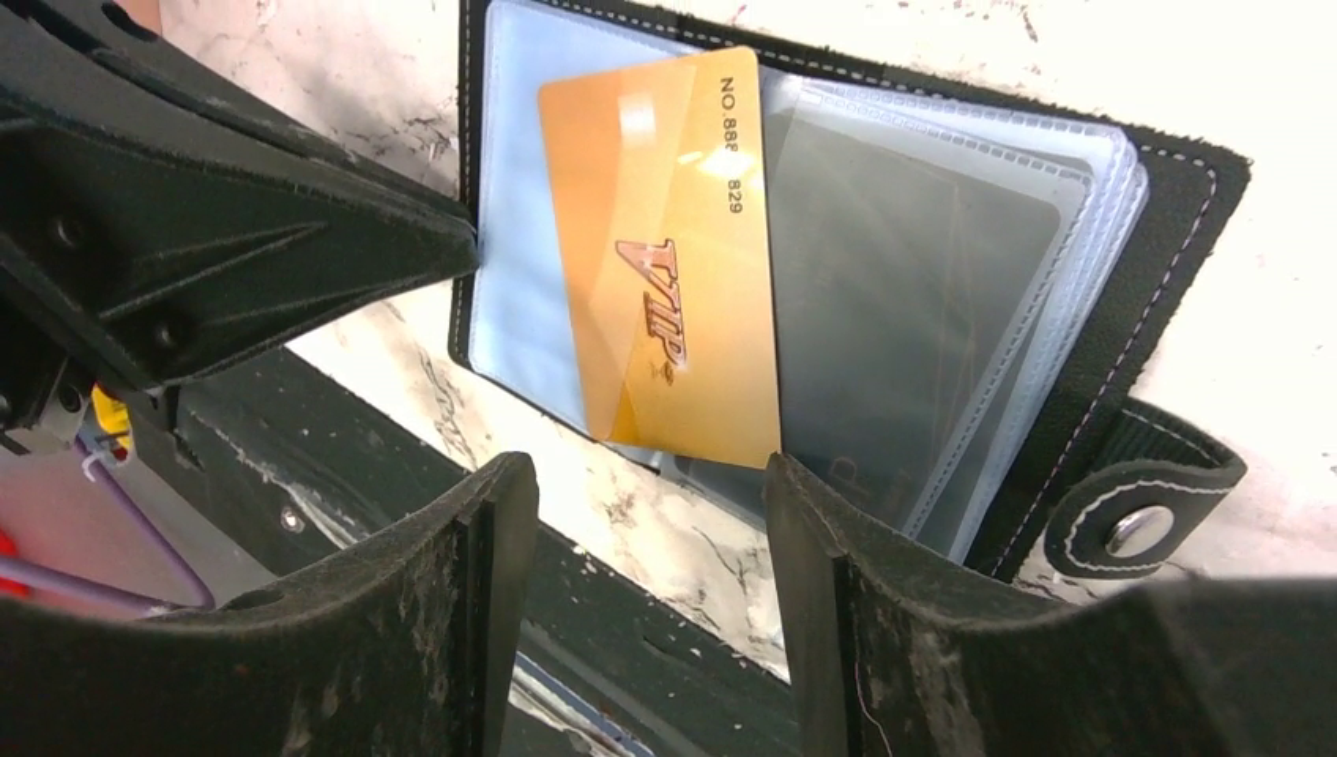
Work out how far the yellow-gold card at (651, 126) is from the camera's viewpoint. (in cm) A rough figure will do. roughly 14 centimeters
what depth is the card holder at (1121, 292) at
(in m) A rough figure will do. roughly 0.11 meters
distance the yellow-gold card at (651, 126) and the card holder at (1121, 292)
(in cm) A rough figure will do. roughly 9 centimeters
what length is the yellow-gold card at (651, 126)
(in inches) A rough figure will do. roughly 3 inches
